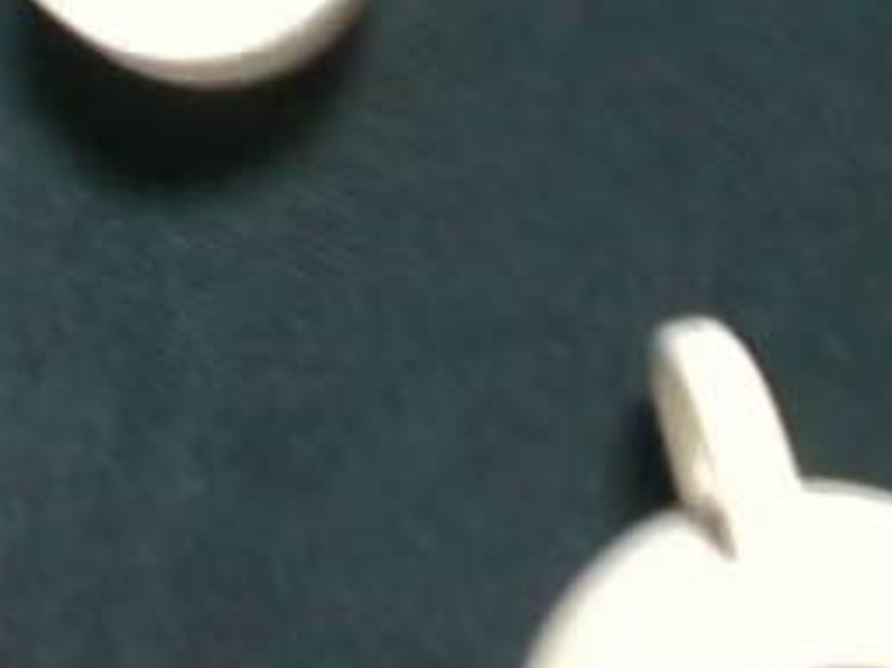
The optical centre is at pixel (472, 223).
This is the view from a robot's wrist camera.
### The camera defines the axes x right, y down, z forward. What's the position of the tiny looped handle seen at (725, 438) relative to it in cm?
[3.4, 2.9, 28.4]

